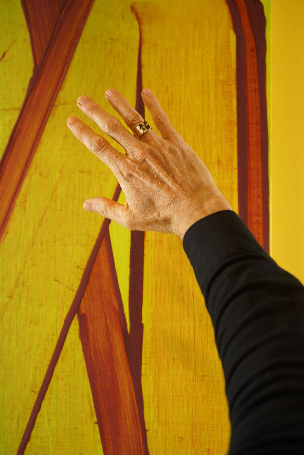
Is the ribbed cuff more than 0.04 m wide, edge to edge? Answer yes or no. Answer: yes
